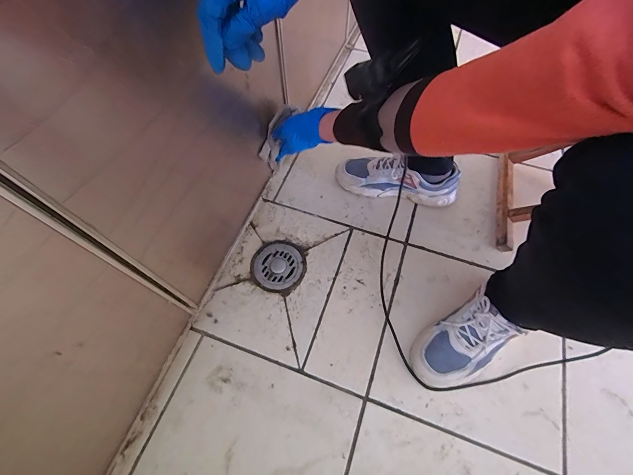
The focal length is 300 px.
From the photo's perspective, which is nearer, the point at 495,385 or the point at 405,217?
the point at 495,385

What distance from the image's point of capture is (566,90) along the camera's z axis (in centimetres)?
16.4

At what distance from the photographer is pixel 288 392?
1.684 ft

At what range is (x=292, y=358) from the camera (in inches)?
21.04

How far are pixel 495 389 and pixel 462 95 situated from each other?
486 millimetres

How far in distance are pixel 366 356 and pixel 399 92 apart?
0.423m

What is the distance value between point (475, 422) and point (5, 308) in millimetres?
607

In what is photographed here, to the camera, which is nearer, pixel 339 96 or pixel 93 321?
pixel 93 321

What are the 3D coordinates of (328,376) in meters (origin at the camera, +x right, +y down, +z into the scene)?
(0.021, 0.241, 0.523)

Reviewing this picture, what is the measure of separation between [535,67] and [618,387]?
611 millimetres

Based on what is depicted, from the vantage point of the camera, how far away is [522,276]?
1.242 ft

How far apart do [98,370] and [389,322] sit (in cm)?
44.0

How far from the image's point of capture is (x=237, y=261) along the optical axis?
631 mm

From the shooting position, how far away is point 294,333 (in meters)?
0.555

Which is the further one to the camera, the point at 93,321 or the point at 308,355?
the point at 308,355

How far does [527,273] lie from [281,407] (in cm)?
41.9

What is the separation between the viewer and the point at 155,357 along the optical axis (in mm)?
428

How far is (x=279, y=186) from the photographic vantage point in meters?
0.712

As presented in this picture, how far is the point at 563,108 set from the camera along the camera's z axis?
17.0cm

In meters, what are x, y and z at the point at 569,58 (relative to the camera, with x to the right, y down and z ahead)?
(0.134, -0.095, 0.159)

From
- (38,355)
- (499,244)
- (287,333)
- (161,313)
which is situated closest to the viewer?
(38,355)

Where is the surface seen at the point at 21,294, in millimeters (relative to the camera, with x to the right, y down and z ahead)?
(-221, 43, 227)

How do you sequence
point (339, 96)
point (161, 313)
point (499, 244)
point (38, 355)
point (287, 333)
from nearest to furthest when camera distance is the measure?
point (38, 355)
point (161, 313)
point (287, 333)
point (499, 244)
point (339, 96)
